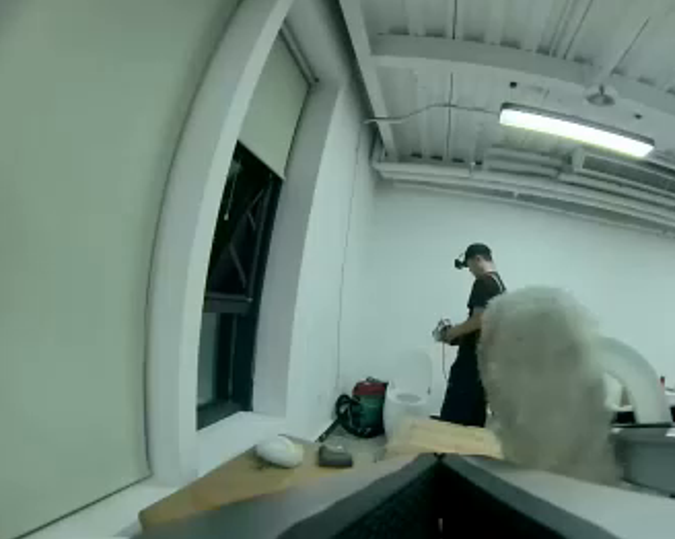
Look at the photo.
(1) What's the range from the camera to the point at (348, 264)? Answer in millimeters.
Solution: 2744
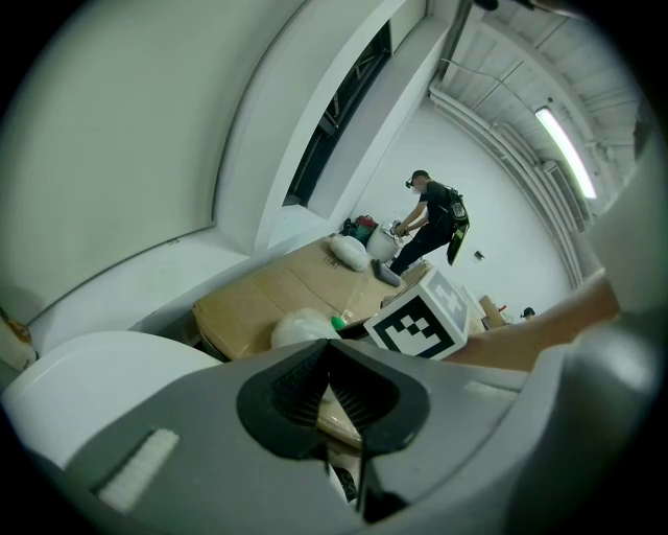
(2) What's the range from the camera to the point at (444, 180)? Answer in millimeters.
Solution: 1986
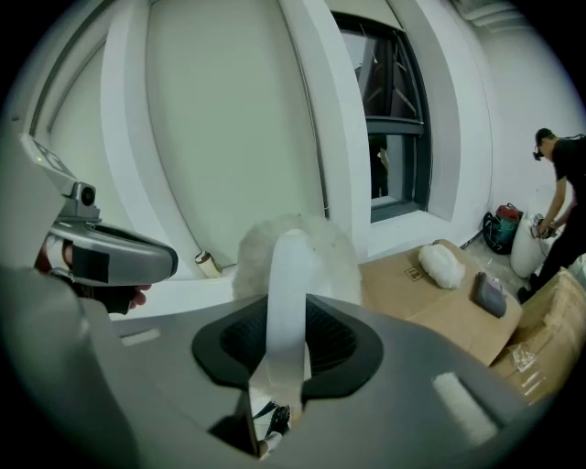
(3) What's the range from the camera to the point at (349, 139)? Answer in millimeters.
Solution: 404
